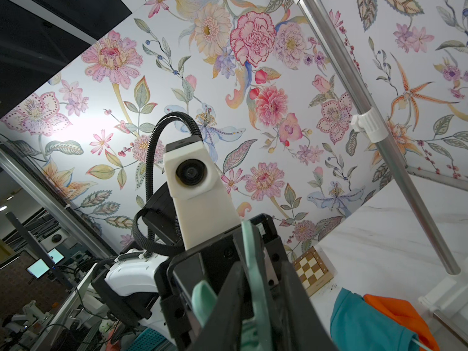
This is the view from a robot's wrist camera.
Measured from the fingertips, the teal fabric at (362, 329) is 0.388 m away.
